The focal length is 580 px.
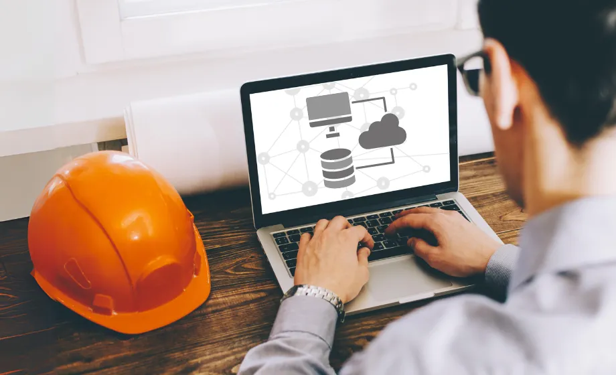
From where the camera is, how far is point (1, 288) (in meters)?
0.94

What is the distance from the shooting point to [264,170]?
3.35ft

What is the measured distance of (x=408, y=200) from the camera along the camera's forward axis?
111cm

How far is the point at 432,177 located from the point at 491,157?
0.88ft

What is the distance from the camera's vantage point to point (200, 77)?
4.26 feet

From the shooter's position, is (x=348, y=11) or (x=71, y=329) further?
(x=348, y=11)

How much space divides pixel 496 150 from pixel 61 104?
0.91m

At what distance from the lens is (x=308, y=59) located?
137 cm

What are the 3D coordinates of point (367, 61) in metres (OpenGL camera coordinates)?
(0.14, 0.29, -1.35)

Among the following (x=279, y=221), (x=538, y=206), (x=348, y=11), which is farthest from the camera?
(x=348, y=11)

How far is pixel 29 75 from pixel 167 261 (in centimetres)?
65

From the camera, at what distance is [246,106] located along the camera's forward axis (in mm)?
987

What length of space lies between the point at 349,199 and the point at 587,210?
0.55m

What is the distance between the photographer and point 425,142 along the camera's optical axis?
3.60 ft

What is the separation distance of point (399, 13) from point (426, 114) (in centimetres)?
47

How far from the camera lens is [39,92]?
1228 mm

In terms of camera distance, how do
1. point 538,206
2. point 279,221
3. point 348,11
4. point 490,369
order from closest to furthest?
1. point 490,369
2. point 538,206
3. point 279,221
4. point 348,11

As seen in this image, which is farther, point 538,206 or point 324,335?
point 324,335

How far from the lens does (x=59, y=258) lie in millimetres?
842

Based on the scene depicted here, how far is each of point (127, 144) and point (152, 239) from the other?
18.4 inches

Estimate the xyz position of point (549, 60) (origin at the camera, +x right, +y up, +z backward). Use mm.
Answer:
(223, 117, -536)

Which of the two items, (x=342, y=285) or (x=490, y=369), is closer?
(x=490, y=369)

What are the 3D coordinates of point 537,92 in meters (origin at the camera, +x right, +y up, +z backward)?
(0.22, 0.09, -0.56)
